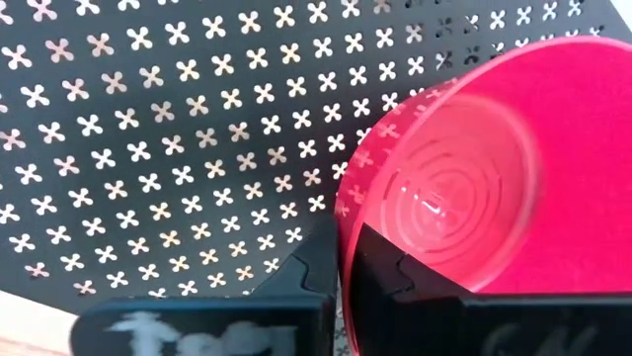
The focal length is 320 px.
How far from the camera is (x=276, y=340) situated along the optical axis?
0.122 feet

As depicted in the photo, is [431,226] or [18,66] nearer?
[18,66]

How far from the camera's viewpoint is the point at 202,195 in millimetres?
126

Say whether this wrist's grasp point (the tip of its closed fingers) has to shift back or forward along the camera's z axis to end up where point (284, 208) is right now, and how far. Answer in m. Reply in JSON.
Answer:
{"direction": "forward", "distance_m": 0.026}

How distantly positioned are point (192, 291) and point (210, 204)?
0.040 metres

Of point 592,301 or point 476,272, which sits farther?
point 476,272

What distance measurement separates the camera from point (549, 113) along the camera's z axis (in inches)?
4.96

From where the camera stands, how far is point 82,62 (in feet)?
0.354

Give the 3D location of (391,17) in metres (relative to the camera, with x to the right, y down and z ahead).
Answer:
(0.030, -0.063, 0.126)

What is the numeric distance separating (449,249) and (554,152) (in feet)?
0.199

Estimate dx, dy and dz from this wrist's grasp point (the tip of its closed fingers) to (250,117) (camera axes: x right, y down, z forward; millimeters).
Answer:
(-35, -41, 14)

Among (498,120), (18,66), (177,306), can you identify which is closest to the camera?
(177,306)

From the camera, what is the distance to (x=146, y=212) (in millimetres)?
123

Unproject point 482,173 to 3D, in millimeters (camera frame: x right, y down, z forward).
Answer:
(72, -2, 138)

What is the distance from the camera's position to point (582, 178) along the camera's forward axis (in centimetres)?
13.5

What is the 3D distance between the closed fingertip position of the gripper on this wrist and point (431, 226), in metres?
0.051

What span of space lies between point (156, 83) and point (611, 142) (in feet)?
0.566

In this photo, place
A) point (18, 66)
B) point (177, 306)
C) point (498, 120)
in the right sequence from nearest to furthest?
point (177, 306)
point (18, 66)
point (498, 120)

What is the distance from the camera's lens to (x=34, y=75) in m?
0.104

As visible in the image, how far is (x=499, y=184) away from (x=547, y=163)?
0.074ft

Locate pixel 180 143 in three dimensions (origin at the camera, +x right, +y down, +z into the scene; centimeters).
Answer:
(-5.0, -1.2, 12.0)

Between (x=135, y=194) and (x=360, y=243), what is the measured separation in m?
0.088

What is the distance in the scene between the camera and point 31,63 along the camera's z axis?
0.103 meters

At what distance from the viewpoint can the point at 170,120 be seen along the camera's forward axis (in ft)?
0.385

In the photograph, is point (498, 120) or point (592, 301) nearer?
point (592, 301)

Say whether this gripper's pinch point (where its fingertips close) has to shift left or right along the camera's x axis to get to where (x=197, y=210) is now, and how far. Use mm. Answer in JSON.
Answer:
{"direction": "left", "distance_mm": 57}

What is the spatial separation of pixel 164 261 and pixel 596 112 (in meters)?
0.175
